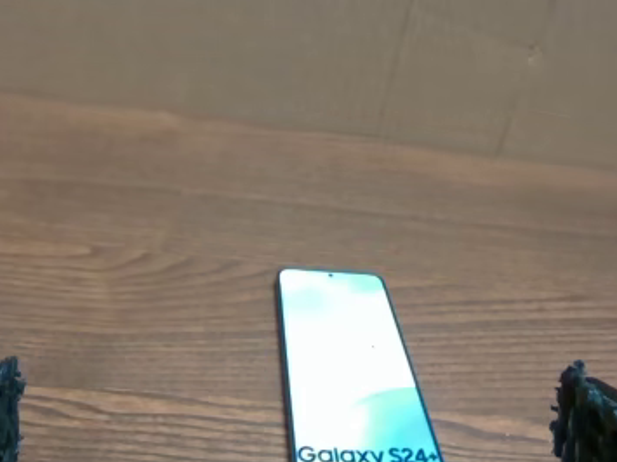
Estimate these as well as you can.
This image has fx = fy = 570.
The picture puts the phone at pixel x=357, y=379 at a depth of 31.9 cm.
The distance of the brown cardboard wall at pixel x=259, y=9 from the phone at pixel x=357, y=379 is about 39.5 cm.
The brown cardboard wall at pixel x=259, y=9 appears at a camera distance of 55.7 cm.
